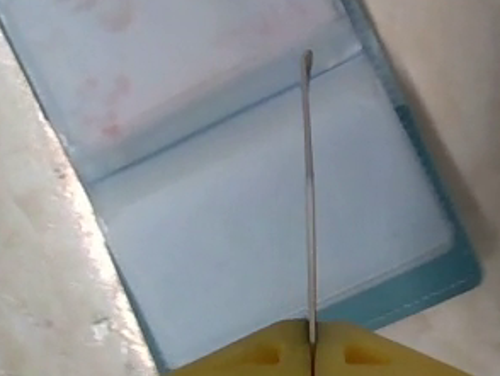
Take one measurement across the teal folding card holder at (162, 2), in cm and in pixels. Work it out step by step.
True size: about 10.0 cm
Edges: (80, 178), (375, 39)
Size in pixels = sqrt((375 - 80)^2 + (178 - 39)^2) = 326 px
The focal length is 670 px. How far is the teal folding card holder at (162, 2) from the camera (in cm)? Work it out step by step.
Distance = focal length * true size / size in pixels = 670 * 10.0 / 326 = 20.6 cm
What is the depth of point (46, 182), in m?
0.217
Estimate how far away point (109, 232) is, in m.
0.200
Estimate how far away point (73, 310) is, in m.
0.221
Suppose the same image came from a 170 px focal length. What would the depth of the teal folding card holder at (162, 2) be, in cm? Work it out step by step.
Distance = focal length * true size / size in pixels = 170 * 10.0 / 326 = 5.2 cm
